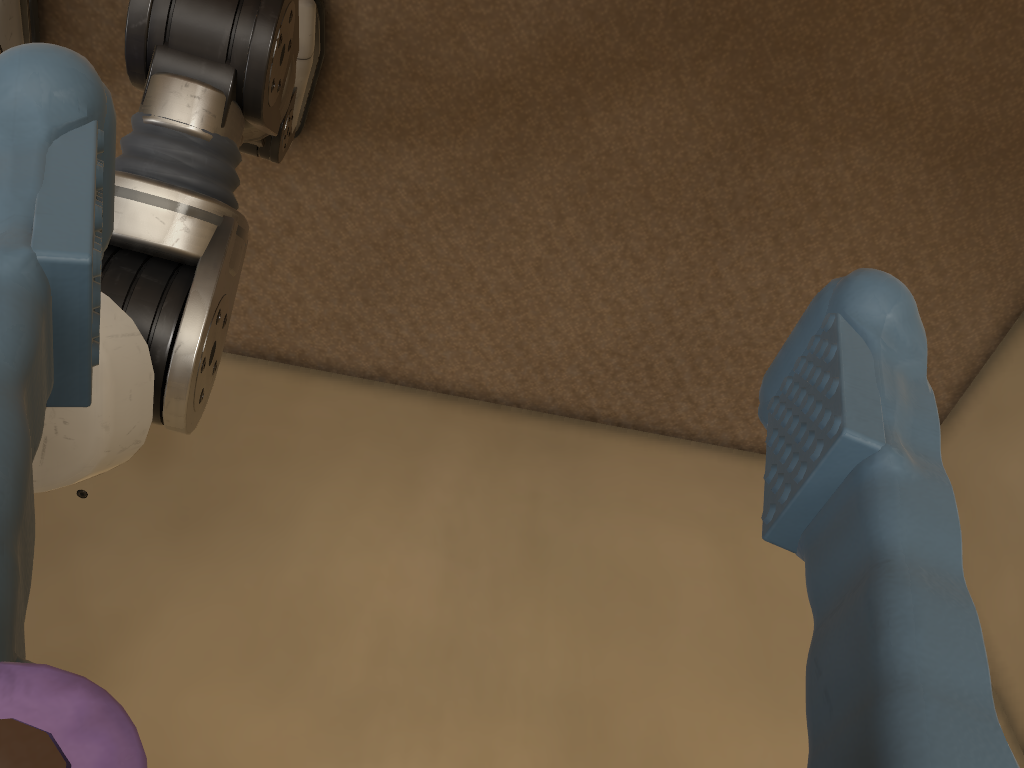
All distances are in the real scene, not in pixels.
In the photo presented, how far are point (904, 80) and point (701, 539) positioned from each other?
663mm

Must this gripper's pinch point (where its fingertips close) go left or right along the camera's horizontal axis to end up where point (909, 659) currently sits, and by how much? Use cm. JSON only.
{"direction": "right", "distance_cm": 4.3}

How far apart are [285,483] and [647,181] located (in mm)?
626

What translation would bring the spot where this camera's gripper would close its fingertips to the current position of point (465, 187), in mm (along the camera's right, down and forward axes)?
(-57, -240, 1060)

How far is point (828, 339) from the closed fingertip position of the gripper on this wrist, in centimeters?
5.2

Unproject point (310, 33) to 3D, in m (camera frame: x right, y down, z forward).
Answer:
(-0.230, -0.399, 1.026)

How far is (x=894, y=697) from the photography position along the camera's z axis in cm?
8.3

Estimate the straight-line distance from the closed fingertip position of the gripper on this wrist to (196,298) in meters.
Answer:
0.62

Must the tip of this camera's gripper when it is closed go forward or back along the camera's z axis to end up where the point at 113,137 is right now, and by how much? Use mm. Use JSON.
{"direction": "back", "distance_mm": 20}

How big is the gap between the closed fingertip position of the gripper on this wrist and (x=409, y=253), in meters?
1.15

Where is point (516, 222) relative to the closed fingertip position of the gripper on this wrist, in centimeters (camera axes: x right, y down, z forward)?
(1.1, -20.0, 109.2)

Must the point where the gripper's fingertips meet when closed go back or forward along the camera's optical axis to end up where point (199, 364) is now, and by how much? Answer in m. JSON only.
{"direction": "forward", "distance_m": 0.581}

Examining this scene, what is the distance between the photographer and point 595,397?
142.0cm

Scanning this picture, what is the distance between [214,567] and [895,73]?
1.01 meters

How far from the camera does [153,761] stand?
35.10 inches

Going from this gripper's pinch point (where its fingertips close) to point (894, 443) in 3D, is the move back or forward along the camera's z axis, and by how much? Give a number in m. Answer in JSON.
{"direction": "back", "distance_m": 0.025}

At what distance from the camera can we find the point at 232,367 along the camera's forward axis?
1.35 meters

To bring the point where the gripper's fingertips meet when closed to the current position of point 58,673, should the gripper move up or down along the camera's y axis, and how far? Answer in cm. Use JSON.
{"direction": "down", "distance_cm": 3.9}

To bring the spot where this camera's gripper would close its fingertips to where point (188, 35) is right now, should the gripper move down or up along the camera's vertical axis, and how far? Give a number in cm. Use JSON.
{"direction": "up", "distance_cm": 25.4}

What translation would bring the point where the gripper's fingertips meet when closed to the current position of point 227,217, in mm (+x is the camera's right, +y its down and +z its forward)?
(-222, -112, 584)
